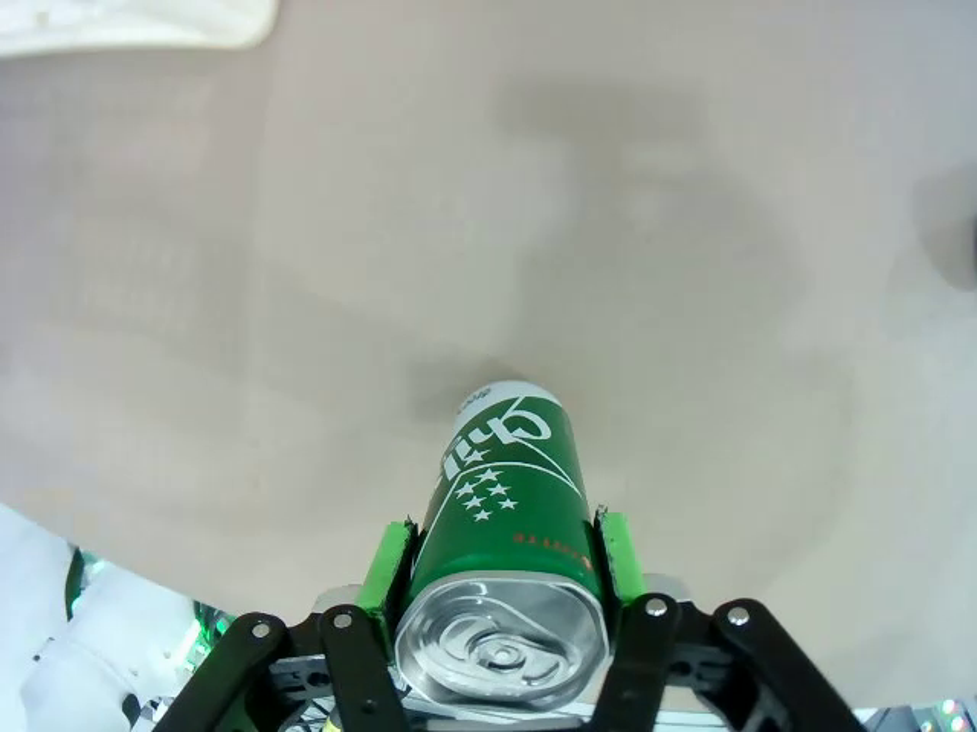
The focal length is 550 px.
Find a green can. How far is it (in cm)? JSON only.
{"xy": [512, 504], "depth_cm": 12.4}
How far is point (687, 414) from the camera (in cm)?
24.1
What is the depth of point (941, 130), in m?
0.174
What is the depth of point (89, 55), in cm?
19.4
